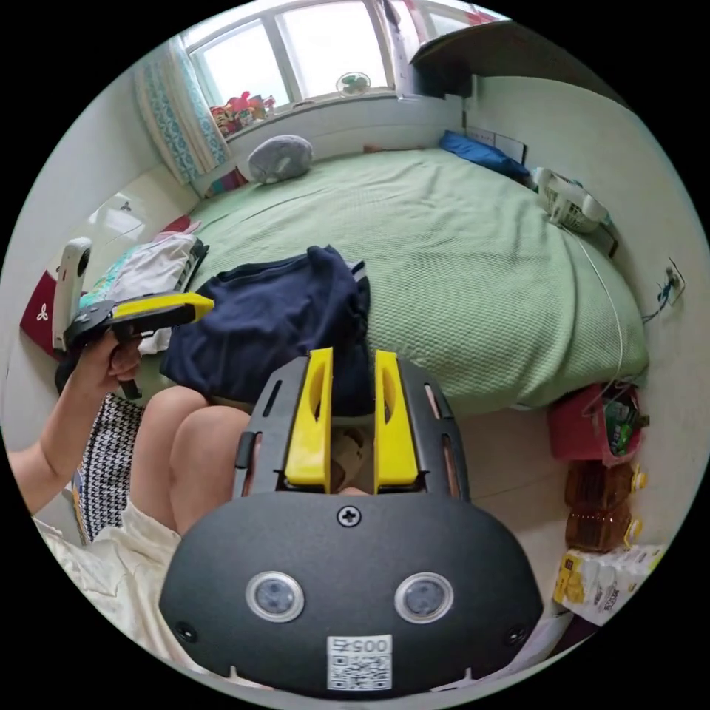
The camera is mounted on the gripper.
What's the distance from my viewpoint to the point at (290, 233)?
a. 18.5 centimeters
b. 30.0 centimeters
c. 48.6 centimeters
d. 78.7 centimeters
c
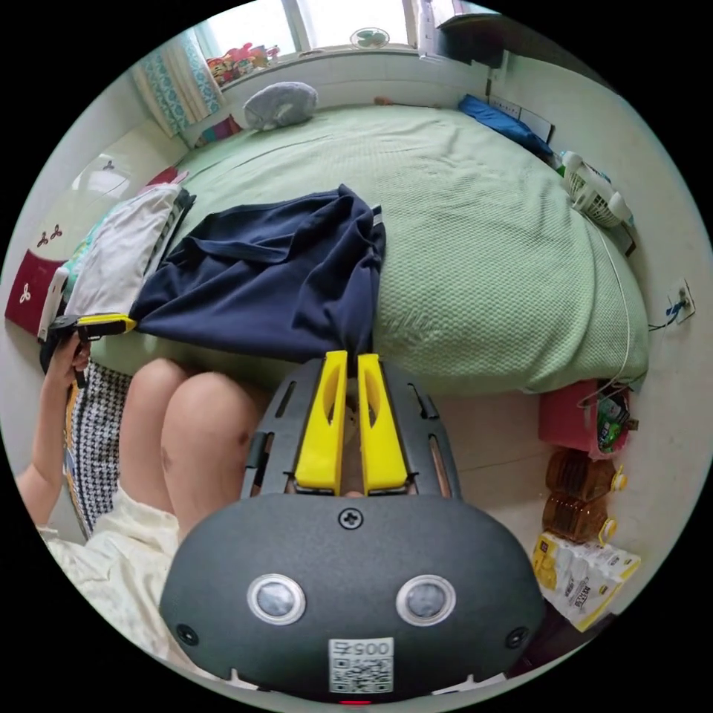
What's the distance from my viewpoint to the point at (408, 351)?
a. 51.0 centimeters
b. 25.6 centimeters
b
